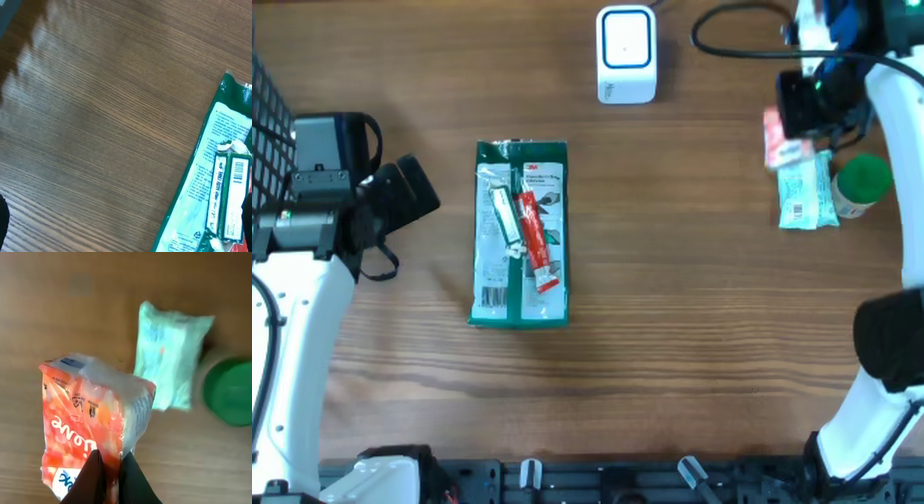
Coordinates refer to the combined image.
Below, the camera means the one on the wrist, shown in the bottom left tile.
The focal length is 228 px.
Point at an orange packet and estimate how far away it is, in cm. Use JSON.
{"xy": [86, 426], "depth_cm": 9.9}
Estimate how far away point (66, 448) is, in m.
0.116
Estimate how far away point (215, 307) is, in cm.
27.6
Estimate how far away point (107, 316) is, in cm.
27.7
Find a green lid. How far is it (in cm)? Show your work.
Location: (240, 390)
Endpoints: (243, 358), (243, 425)
Size in the image = 425 - 358 = 67 px
Physical size ≈ 6.6 cm
Distance = focal length · physical size / size in the image = 228 · 6.6 / 67 = 22.5 cm
